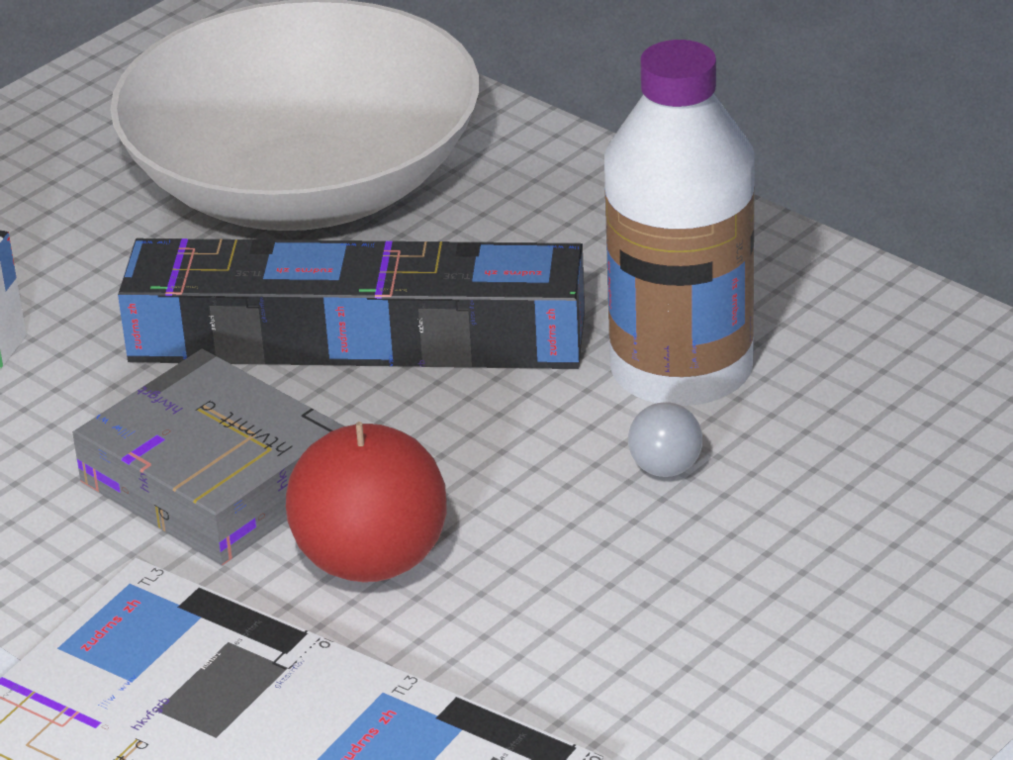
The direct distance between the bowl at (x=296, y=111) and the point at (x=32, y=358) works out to 21 cm.
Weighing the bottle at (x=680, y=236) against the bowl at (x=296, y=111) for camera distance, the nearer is the bottle.
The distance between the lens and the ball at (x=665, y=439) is 122 cm.
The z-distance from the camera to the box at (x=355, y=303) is 129 cm.
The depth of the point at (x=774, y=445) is 125 cm.
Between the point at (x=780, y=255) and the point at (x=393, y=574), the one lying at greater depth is the point at (x=780, y=255).
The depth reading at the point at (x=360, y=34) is 146 cm.
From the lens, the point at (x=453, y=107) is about 141 cm away.
